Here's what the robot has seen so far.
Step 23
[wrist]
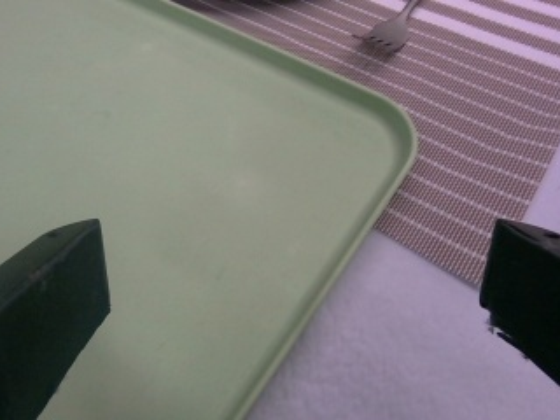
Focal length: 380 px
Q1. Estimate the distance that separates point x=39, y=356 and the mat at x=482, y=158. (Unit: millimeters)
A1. 213 mm

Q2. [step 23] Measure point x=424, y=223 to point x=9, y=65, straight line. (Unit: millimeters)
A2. 282 mm

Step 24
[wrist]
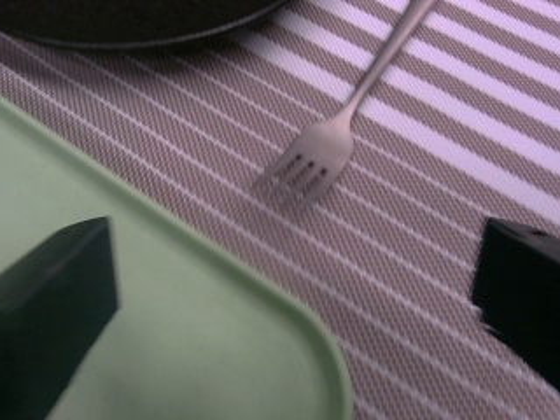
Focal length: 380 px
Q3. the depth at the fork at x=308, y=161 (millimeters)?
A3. 157 mm

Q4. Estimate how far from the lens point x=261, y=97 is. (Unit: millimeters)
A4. 168 mm

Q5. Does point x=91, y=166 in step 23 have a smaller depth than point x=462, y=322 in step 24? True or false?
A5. False

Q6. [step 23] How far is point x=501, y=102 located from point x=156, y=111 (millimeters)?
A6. 201 mm

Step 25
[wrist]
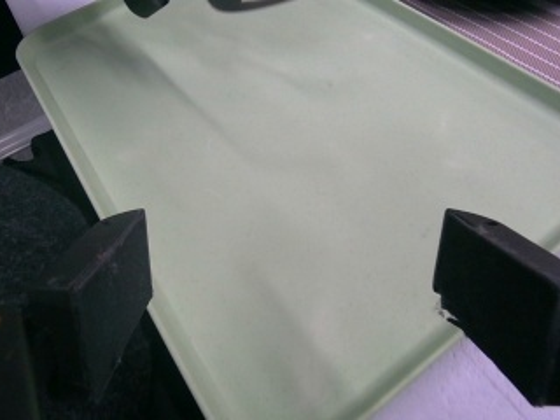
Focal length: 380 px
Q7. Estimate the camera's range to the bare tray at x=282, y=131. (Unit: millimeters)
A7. 250 mm

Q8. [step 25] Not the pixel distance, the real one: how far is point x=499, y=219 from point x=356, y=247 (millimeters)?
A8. 77 mm

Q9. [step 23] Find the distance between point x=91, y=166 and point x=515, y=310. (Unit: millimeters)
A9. 203 mm

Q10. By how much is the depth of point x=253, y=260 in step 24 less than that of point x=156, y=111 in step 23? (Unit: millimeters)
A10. 84 mm

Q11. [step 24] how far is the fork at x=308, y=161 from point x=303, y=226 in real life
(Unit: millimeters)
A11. 29 mm

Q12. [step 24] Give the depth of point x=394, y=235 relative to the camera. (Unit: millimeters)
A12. 148 mm

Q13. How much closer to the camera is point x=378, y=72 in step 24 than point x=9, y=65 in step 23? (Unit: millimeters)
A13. 68 mm

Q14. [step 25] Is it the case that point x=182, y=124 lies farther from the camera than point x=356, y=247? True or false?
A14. True

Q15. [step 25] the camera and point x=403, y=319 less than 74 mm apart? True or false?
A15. False

